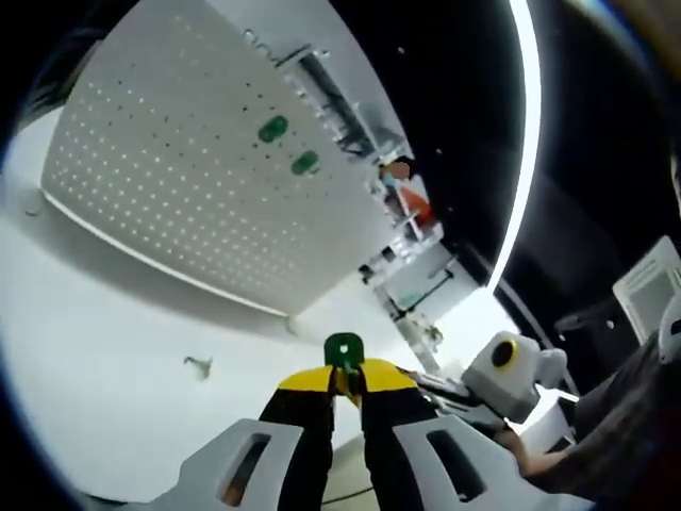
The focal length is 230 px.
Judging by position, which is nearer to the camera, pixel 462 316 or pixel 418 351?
pixel 418 351

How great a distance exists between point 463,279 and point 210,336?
5896 mm

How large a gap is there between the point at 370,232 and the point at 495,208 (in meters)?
3.607

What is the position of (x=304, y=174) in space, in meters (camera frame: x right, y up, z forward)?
(-0.062, 0.137, 0.339)

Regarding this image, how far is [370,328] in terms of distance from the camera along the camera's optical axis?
48.52 inches

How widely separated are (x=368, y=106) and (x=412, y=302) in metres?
2.577

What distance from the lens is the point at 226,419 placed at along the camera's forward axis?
0.243 metres

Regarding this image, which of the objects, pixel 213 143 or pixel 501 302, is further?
pixel 501 302

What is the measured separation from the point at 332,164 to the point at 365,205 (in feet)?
0.413

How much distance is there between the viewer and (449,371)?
15.214 ft

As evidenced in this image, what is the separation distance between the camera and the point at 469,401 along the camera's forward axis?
0.446ft

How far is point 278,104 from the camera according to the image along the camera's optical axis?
0.790 ft

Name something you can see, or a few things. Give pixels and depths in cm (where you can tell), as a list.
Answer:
- white table (96, 351)
- green hook (343, 351): 12.8 cm

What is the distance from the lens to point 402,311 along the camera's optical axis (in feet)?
7.180

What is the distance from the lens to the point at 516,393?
0.343 ft

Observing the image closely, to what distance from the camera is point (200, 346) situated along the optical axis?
305 mm

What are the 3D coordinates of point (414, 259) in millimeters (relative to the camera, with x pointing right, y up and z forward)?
(1658, 23, 5127)

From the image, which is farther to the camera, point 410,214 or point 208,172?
point 410,214
